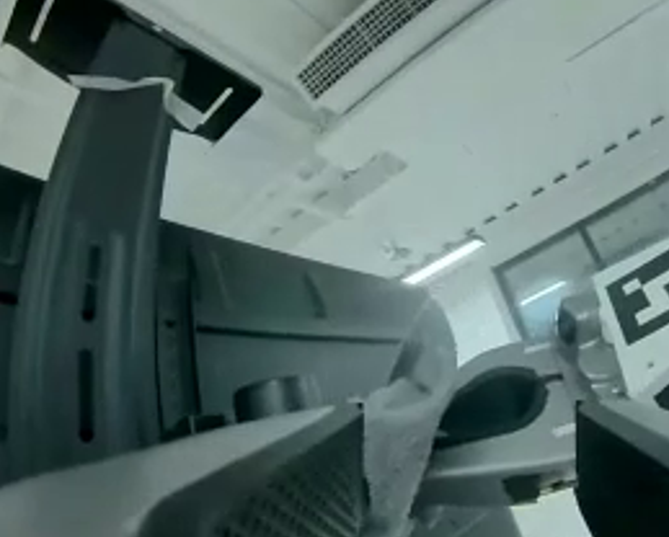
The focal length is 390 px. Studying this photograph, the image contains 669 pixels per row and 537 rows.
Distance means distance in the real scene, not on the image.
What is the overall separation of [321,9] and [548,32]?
91.8 centimetres

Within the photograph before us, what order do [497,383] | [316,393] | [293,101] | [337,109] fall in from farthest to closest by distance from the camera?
1. [293,101]
2. [337,109]
3. [316,393]
4. [497,383]

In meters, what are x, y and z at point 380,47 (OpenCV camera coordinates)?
(0.124, -0.760, 1.229)

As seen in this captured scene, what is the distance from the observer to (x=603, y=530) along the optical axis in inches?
2.69

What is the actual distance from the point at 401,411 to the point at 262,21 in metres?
1.636

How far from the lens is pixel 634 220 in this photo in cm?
279.6

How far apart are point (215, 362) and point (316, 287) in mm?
194

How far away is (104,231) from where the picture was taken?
0.799 feet

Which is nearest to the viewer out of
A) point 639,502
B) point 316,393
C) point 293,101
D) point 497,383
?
point 639,502

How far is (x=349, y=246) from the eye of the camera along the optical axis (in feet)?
9.786

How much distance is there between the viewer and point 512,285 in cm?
360.8

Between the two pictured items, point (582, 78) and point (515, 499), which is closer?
point (515, 499)

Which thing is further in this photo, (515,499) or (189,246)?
(189,246)

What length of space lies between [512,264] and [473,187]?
123.4 cm

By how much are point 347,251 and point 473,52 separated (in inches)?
76.33

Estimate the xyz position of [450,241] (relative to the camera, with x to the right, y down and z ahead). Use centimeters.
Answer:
(111.4, -25.6, 369.3)

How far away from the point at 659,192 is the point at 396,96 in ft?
9.521

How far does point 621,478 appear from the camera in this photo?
62 mm

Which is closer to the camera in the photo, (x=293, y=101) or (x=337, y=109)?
(x=337, y=109)

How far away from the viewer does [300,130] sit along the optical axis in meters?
1.981

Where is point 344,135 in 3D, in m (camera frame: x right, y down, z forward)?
(0.026, -0.562, 1.632)

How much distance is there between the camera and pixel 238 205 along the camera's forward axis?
2.391 meters

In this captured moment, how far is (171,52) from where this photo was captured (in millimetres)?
347
